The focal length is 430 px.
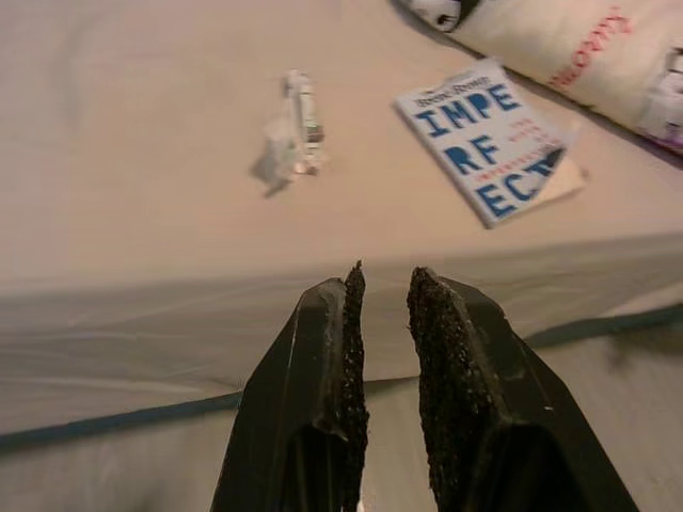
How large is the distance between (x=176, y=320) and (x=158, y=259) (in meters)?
0.062

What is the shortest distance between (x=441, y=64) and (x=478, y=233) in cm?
26.5

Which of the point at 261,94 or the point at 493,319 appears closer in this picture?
the point at 493,319

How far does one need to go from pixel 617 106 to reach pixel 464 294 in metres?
0.609

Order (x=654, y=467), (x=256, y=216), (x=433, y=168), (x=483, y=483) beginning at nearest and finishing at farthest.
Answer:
1. (x=483, y=483)
2. (x=256, y=216)
3. (x=433, y=168)
4. (x=654, y=467)

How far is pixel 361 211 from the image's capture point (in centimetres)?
41.7

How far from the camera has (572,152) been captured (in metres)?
0.527

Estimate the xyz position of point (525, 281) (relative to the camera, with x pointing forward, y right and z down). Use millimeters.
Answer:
(485, 208, 33)

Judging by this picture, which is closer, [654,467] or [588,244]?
[588,244]

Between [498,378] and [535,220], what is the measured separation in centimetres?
43.4

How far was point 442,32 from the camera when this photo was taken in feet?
1.949

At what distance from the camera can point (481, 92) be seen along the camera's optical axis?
1.714 feet

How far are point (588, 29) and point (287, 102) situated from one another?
0.395 meters

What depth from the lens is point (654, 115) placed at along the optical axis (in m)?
0.540

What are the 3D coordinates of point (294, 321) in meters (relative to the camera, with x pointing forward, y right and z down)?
(0.079, -0.009, 0.013)

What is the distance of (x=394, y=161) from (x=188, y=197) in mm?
213

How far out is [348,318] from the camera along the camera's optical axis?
79 millimetres

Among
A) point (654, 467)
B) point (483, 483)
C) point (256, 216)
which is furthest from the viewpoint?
point (654, 467)

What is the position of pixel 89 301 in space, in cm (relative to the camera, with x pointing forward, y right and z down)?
(34.4, -20.3, 4.0)

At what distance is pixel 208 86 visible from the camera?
0.461 meters

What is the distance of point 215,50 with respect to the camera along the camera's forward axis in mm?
493

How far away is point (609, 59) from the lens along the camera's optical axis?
53.4 cm
